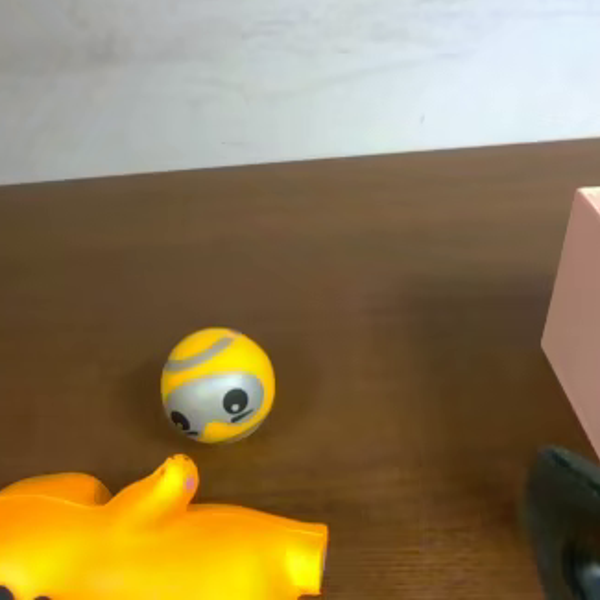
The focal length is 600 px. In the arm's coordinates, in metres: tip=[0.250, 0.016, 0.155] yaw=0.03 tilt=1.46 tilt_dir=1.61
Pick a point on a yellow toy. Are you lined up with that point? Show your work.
Yellow toy: pixel (63, 545)
Going straight down, the gripper lands: below the image
Error right in the image: about -0.075 m
Error up in the image: about 0.065 m
Image right, in the arm's axes = (cos(yaw), sin(yaw)) = (cos(0.03), sin(0.03)) = (1.000, 0.030)
Image up, in the arm's axes = (-sin(yaw), cos(yaw)) = (-0.030, 1.000)
Move = error right * image right + error up * image up = -0.075 * (1.000, 0.030) + 0.065 * (-0.030, 1.000) = (-0.077, 0.063) m
Goal = tip + move = (0.250, 0.016) + (-0.077, 0.063) = (0.173, 0.079) m
Length of the move = sqrt((-0.077)^2 + 0.063^2) = 0.099 m
Lined up (within 0.02 m)? 0.099 >= 0.02, so no
